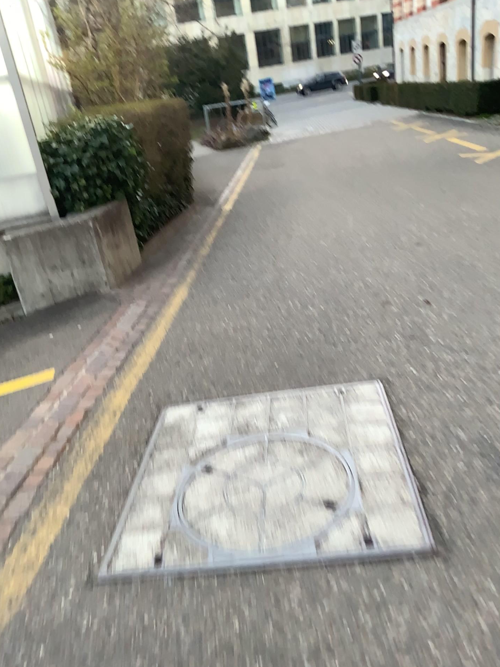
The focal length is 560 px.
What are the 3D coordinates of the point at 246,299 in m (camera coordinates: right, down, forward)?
(-0.03, -0.25, 4.21)

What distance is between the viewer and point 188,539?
193cm

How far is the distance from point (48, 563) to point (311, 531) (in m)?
0.93

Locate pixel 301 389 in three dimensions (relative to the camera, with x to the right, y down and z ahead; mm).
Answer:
(255, 276, 2783)

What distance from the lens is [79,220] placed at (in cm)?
478

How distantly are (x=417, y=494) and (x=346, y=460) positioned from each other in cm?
32

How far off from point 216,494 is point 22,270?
129 inches

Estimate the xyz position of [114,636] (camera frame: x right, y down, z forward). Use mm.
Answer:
(-394, 880, 1639)

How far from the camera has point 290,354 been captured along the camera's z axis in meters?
3.19

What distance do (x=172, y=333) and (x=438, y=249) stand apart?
7.40ft

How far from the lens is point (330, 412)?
2.52 metres

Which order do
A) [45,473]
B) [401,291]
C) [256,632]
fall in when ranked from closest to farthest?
[256,632], [45,473], [401,291]

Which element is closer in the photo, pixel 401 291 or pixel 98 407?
pixel 98 407

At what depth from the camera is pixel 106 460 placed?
2491mm

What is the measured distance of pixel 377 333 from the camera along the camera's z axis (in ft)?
10.7

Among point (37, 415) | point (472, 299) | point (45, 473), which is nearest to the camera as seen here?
point (45, 473)

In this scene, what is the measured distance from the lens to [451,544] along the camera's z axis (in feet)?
5.70

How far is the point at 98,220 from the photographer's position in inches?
193

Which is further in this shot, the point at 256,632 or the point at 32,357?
the point at 32,357

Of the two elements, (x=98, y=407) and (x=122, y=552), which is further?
(x=98, y=407)

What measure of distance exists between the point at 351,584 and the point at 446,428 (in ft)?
2.84

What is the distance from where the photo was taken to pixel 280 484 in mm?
2120

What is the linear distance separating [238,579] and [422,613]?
21.5 inches
